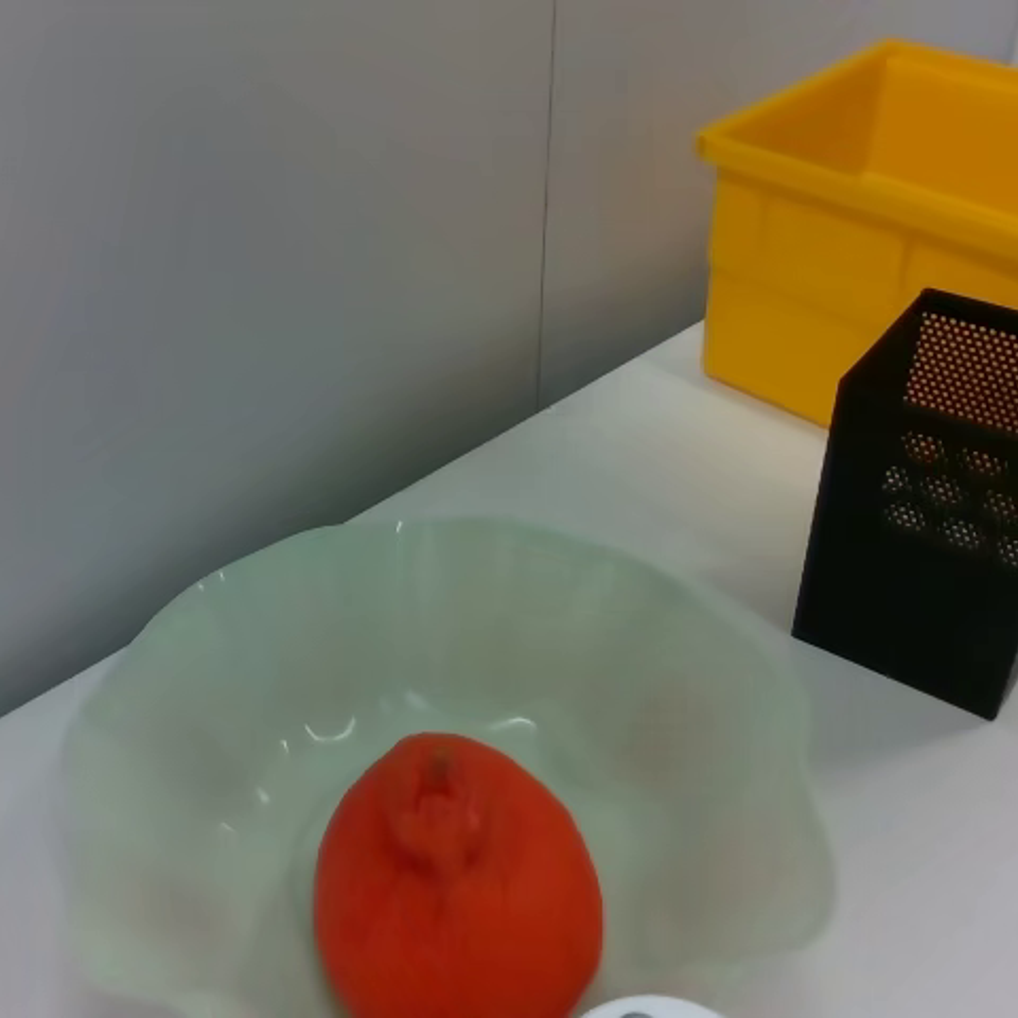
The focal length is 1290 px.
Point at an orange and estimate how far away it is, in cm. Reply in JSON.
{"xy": [457, 881], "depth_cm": 32.6}
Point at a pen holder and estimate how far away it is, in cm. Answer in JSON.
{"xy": [929, 499], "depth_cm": 39.8}
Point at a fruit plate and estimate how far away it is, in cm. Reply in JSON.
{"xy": [196, 698], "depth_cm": 41.4}
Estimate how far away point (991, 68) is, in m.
0.550
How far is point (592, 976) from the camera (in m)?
0.351
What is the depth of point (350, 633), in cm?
44.1
